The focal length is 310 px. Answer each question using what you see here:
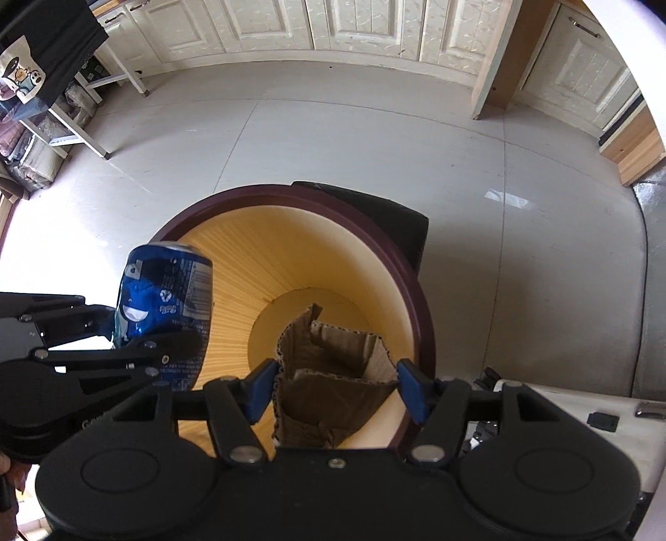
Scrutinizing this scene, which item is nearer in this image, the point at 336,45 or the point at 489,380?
the point at 489,380

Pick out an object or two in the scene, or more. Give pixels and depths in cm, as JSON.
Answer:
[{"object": "floor", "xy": [333, 145], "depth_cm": 78.9}]

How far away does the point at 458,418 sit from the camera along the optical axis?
71mm

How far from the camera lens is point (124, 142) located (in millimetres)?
892

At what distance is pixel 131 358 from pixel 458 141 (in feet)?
2.94

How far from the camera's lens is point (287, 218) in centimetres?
23.9

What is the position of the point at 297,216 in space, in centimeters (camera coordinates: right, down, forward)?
(-3.2, -5.6, 23.1)

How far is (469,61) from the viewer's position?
694 mm

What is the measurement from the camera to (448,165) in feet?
2.46

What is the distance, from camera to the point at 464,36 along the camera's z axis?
1.989 feet

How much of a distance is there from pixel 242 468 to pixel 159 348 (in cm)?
12.3

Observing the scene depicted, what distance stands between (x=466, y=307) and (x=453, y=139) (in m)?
0.48

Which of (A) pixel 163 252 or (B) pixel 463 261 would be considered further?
(B) pixel 463 261

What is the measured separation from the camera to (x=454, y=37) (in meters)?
0.62

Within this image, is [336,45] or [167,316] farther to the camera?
[336,45]

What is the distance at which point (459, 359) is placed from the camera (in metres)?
0.66

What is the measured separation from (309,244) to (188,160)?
0.80 metres

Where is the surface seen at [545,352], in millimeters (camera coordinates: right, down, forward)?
(514, 158, 641)
